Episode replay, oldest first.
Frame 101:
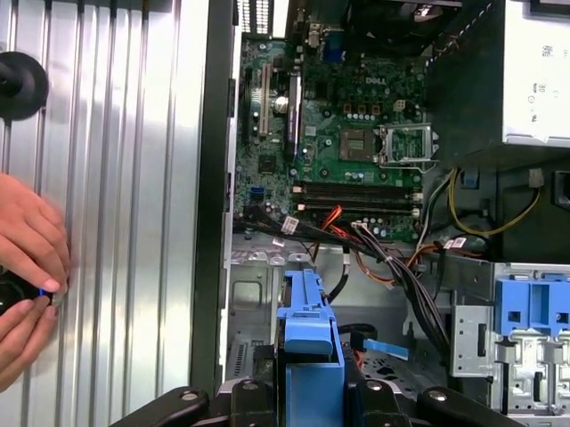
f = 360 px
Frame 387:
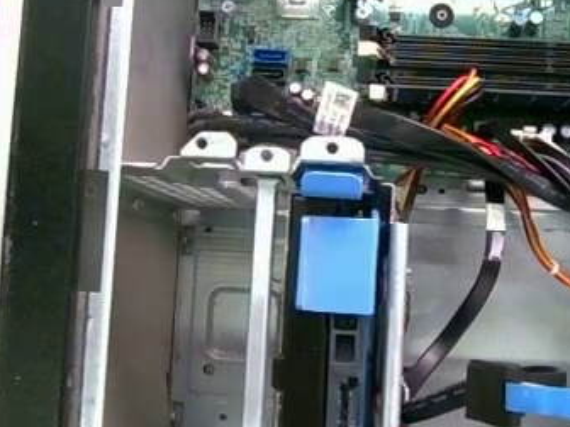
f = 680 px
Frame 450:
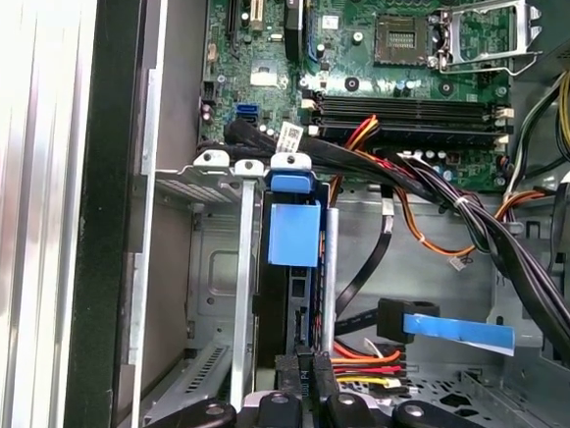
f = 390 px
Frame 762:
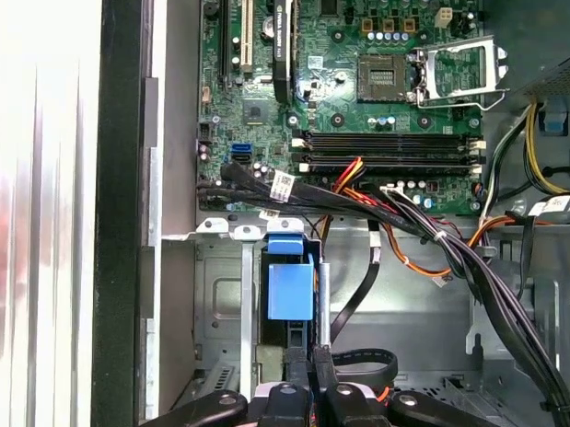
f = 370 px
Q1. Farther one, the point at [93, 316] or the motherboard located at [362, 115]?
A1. Of the point at [93, 316] and the motherboard located at [362, 115], the camera is farther from the motherboard located at [362, 115].

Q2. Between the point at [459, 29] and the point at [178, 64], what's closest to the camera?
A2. For the point at [459, 29] versus the point at [178, 64], closer to the camera is the point at [178, 64].

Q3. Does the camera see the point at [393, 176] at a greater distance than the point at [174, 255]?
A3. yes

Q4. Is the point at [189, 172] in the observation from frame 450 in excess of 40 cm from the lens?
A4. no

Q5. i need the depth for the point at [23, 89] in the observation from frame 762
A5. The range from the camera to the point at [23, 89] in the observation from frame 762 is 33.8 cm.

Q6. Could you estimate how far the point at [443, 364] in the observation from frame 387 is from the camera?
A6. The point at [443, 364] in the observation from frame 387 appears at a camera distance of 32.7 cm.

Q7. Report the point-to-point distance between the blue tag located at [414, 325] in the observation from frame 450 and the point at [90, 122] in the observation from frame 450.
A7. The distance separating the blue tag located at [414, 325] in the observation from frame 450 and the point at [90, 122] in the observation from frame 450 is roughly 14.4 cm.

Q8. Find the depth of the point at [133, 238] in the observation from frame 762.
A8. From the lens, the point at [133, 238] in the observation from frame 762 is about 15.6 cm away.

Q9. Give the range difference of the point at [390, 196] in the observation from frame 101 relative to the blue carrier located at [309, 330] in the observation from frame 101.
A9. Compared with the blue carrier located at [309, 330] in the observation from frame 101, the point at [390, 196] in the observation from frame 101 is farther from the lens by 31.3 cm.

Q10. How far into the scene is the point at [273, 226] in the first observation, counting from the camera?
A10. The distance from the camera to the point at [273, 226] in the first observation is 37.2 cm.

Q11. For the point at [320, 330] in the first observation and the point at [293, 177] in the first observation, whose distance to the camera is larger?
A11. When the point at [320, 330] in the first observation and the point at [293, 177] in the first observation are compared by camera distance, the farther is the point at [293, 177] in the first observation.

